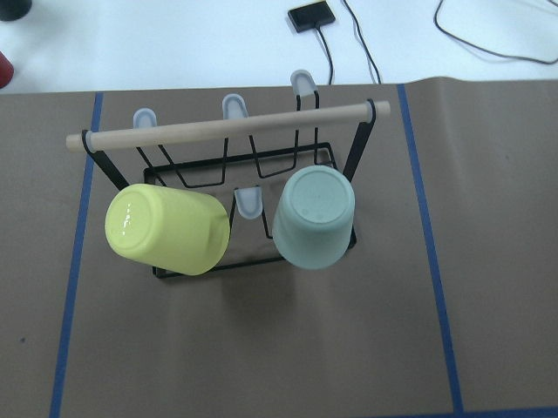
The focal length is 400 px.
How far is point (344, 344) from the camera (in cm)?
42.8
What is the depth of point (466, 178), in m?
0.500
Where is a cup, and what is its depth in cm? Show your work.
Position in the image: (173, 230)
Endpoints: (106, 213), (228, 241)
Size in the image = sqrt((228 - 106)^2 + (241 - 213)^2) = 125 px
Real size ≈ 10.3 cm
Depth = focal length * real size / size in the image = 400 * 10.3 / 125 = 33.0 cm
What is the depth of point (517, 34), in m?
0.720
